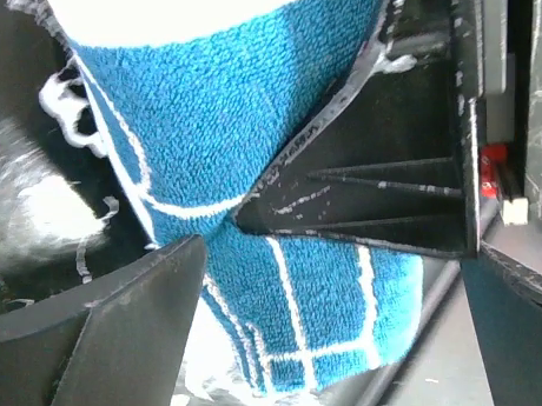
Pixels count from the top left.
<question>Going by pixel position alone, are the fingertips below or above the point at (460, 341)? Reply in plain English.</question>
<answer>The fingertips appear above the point at (460, 341) in the photo.</answer>
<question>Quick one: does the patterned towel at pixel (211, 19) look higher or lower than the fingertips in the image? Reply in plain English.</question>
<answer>In the image, the patterned towel at pixel (211, 19) appears higher than the fingertips.</answer>
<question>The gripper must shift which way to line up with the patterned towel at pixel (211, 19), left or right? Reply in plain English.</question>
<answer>The side of the gripper that the patterned towel at pixel (211, 19) is on is the left.</answer>
